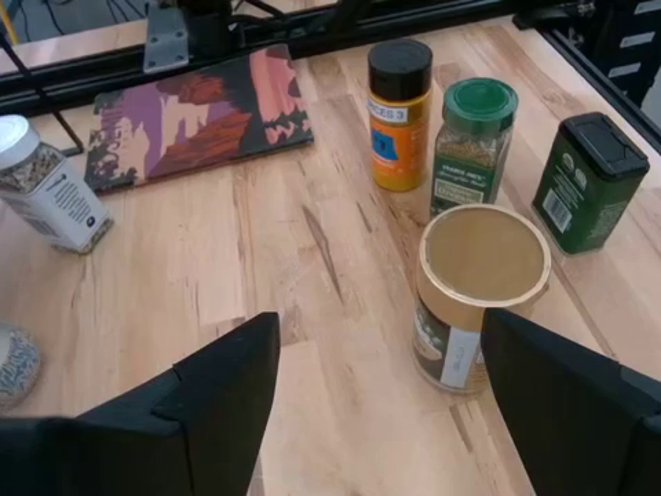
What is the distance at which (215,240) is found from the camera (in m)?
0.367

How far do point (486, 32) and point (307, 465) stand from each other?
49.0 centimetres

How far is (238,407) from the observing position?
2.99 inches

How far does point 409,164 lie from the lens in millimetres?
351

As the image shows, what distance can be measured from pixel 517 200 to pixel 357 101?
19.5 cm

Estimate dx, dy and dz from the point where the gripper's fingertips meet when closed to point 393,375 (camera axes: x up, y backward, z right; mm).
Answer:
(-61, -173, 26)

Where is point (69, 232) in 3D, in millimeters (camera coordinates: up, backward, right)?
(12, -353, -203)

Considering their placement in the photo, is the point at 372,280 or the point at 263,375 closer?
the point at 263,375

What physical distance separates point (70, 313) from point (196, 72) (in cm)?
29.4

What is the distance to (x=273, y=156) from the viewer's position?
421 mm

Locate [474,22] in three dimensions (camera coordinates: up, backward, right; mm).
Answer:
(267, -523, 171)

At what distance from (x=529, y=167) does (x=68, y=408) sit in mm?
391

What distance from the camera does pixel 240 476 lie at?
0.078 m

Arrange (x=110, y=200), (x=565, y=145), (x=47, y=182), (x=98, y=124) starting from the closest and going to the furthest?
1. (x=565, y=145)
2. (x=47, y=182)
3. (x=110, y=200)
4. (x=98, y=124)

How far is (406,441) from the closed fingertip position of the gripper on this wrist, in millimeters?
177

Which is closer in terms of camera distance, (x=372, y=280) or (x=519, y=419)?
(x=519, y=419)

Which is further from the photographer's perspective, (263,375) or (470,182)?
(470,182)

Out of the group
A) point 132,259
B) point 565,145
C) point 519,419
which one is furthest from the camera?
point 132,259

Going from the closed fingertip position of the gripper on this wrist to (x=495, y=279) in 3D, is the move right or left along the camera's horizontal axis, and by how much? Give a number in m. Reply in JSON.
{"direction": "right", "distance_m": 0.060}

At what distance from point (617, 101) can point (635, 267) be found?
199mm

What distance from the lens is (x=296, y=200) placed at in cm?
38.3

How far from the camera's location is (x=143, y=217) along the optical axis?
1.288 feet

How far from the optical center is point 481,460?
24.6cm

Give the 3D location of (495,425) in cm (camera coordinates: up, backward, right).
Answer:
(-10.4, -25.6, 9.7)

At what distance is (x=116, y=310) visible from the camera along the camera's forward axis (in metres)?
0.337

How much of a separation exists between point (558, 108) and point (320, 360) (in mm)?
326

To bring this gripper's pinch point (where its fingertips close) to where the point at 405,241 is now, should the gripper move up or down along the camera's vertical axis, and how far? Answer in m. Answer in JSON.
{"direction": "up", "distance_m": 0.025}
